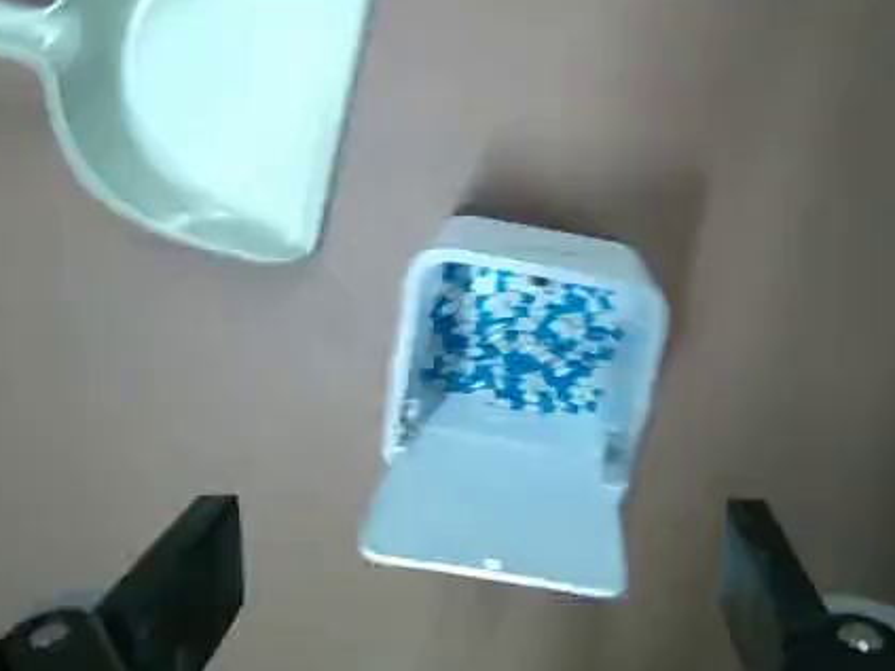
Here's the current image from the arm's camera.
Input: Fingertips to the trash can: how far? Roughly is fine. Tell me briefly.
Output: The trash can is 45 cm away.
